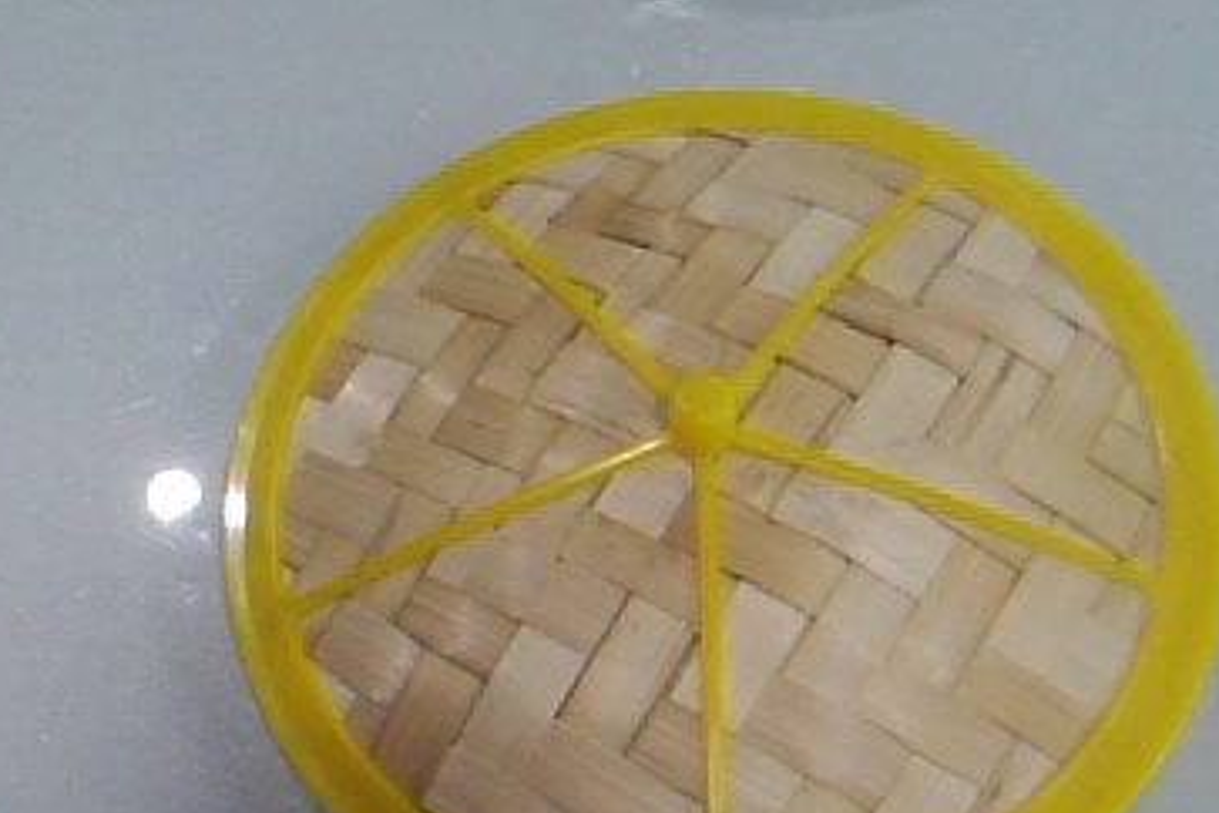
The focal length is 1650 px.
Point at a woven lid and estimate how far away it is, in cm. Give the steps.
Pixel: (730, 482)
Endpoints: (236, 617), (1214, 438)
Size in pixels = sqrt((1214 - 236)^2 + (617 - 438)^2) = 994 px
True size ≈ 21.6 cm
Depth = focal length * true size / size in pixels = 1650 * 21.6 / 994 = 35.9 cm
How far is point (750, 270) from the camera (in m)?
0.37
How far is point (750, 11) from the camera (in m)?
0.45
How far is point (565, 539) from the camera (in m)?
0.35
